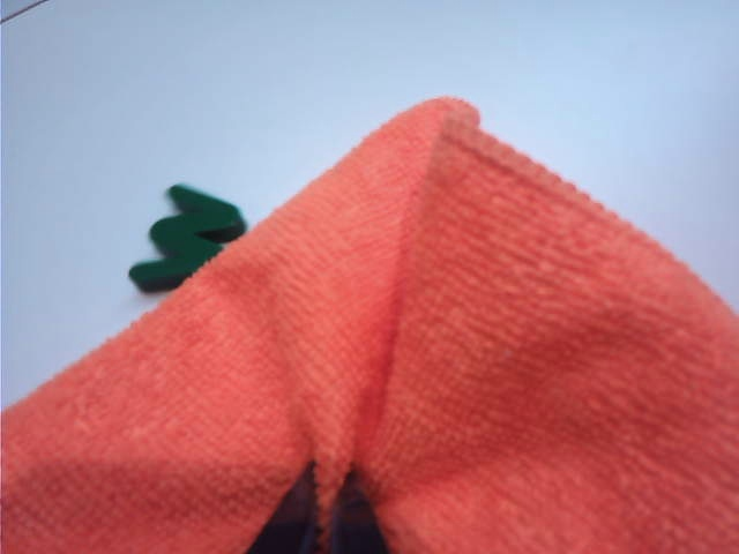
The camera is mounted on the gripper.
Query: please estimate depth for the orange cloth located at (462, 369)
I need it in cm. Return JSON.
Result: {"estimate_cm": 10}
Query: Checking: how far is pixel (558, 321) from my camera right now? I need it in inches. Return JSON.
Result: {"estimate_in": 4}
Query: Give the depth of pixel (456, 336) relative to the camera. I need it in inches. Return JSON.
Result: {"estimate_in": 4}
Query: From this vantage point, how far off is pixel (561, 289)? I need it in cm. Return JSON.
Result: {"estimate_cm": 9}
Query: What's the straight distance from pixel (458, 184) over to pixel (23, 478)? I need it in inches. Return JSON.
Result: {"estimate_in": 4}
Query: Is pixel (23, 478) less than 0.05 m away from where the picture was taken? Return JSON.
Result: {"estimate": false}
